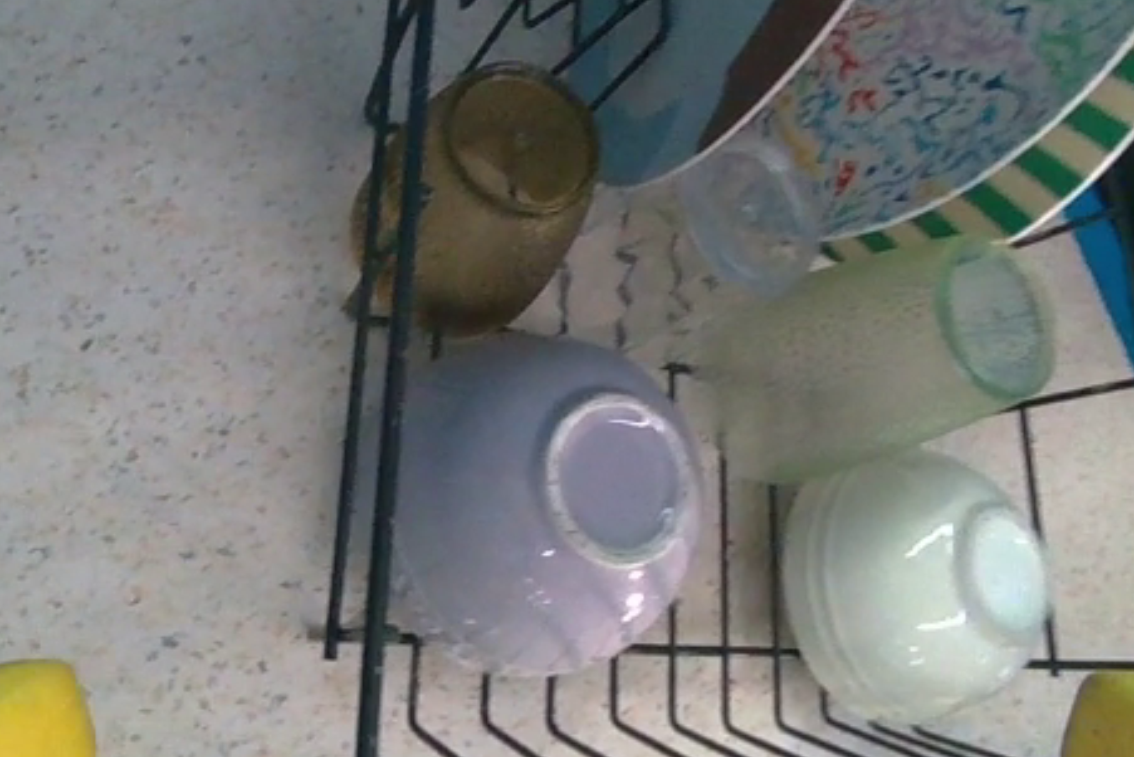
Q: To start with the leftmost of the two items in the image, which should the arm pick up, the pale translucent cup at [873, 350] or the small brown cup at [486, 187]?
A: The small brown cup
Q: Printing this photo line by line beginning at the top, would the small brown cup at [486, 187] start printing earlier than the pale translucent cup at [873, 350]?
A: Yes
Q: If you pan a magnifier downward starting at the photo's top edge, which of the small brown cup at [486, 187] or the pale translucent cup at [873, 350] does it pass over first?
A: The small brown cup
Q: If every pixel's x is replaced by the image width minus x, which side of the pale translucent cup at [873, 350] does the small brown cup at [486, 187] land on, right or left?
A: Right
